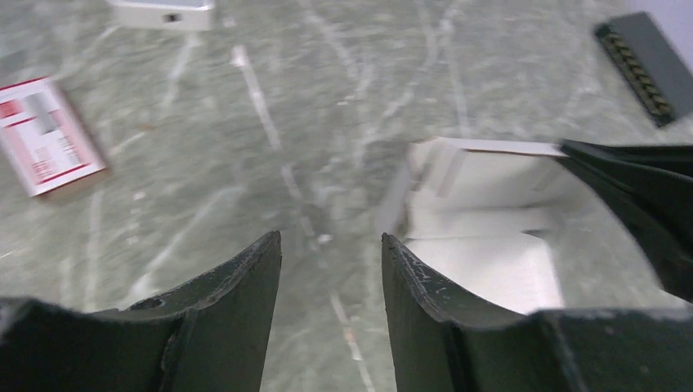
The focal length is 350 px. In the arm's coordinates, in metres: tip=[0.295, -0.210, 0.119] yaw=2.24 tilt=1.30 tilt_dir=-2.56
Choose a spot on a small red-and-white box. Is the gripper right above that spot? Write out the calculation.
Small red-and-white box: pixel (49, 147)
Going straight down, the gripper lands at: (285, 280)
Offset right in the picture ~ -0.151 m
Offset up in the picture ~ 0.065 m
Picture right, in the arm's axes = (cos(yaw), sin(yaw)) = (cos(2.24), sin(2.24)) = (-0.620, 0.784)
Picture up, in the arm's axes = (-sin(yaw), cos(yaw)) = (-0.784, -0.620)
Move = offset right * picture right + offset up * picture up = -0.151 * (-0.620, 0.784) + 0.065 * (-0.784, -0.620) = (0.043, -0.159) m
Goal = tip + move = (0.295, -0.210) + (0.043, -0.159) = (0.338, -0.369) m
Distance to move = sqrt(0.043**2 + (-0.159)**2) = 0.165 m
Lined up (within 0.02 m)? 0.165 >= 0.02, so no
